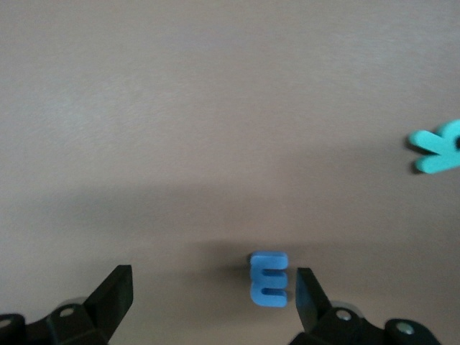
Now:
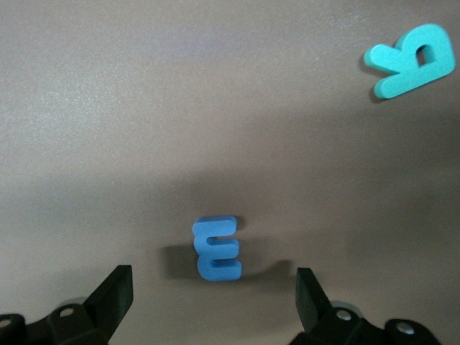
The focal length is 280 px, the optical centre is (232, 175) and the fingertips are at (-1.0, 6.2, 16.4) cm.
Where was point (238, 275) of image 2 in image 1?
[284, 304]
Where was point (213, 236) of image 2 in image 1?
[267, 268]
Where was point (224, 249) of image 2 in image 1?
[275, 280]
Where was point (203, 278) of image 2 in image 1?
[254, 302]
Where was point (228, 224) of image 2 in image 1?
[281, 260]
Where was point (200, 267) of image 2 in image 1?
[253, 292]
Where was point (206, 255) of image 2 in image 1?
[259, 283]
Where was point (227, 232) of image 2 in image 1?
[279, 266]
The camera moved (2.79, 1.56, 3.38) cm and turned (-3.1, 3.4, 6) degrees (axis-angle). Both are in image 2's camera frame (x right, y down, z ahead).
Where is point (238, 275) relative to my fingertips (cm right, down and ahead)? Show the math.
Same point in image 1: (284, 304)
Lens distortion: small
Corrected for the turn = (284, 304) rotated by (3.1, -3.4, -6) degrees = (278, 280)
Parallax in x = 278 − 238 = 40 px
Pixels from centre = 278 − 232 = 46 px
Depth = (focal length × move right − pixels from centre × move ahead) ÷ parallax = (280 × 2.79 − 46 × 3.38) ÷ 40 = (781.2 − 155.48) ÷ 40 = 625.72 ÷ 40 = 15.6 cm
Right of the camera = (x − centre x) × depth ÷ focal length = (238 − 232) × 15.6 ÷ 280 = 0.3 cm
Down from the camera = (y − centre y) × depth ÷ focal length = (275 − 175) × 15.6 ÷ 280 = 5.6 cm
Offset = (right, down, depth) − fingertips = (0.3, 5.6, 15.6) − (-1.0, 6.2, 16.4) = (1.3, -0.6, -0.8) cm
Between the fingers? yes
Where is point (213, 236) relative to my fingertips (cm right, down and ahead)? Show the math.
Same point in image 1: (267, 268)
Lens distortion: small
Corrected for the turn = (267, 268) rotated by (3.1, -3.4, -6) degrees = (258, 248)
Parallax in x = 258 − 213 = 45 px
Pixels from centre = 258 − 232 = 26 px
Depth = (focal length × move right − pixels from centre × move ahead) ÷ parallax = (280 × 2.79 − 26 × 3.38) ÷ 45 = (781.2 − 87.88) ÷ 45 = 693.32 ÷ 45 = 15.4 cm
Right of the camera = (x − centre x) × depth ÷ focal length = (213 − 232) × 15.4 ÷ 280 = -1.0 cm
Down from the camera = (y − centre y) × depth ÷ focal length = (236 − 175) × 15.4 ÷ 280 = 3.4 cm
Offset = (right, down, depth) − fingertips = (-1.0, 3.4, 15.4) − (-1.0, 6.2, 16.4) = (0.0, -2.8, -1.0) cm
Between the fingers? no
